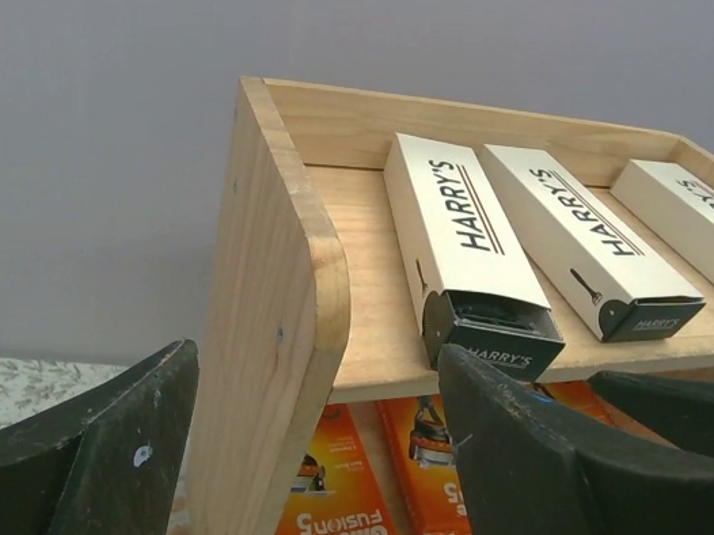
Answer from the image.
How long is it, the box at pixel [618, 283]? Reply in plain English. In real life, the box at pixel [618, 283] is about 0.171 meters long.
